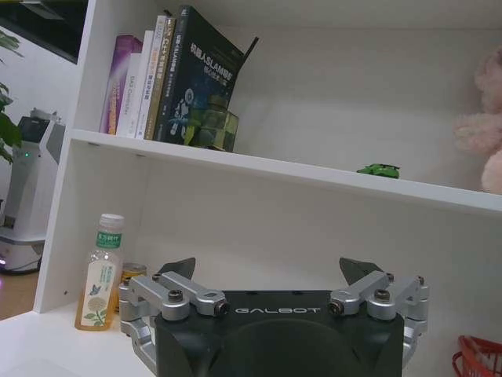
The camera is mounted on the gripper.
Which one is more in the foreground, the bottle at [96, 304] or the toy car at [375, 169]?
the toy car
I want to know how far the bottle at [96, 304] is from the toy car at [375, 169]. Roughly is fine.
51 centimetres
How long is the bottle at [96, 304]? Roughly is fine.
20 centimetres
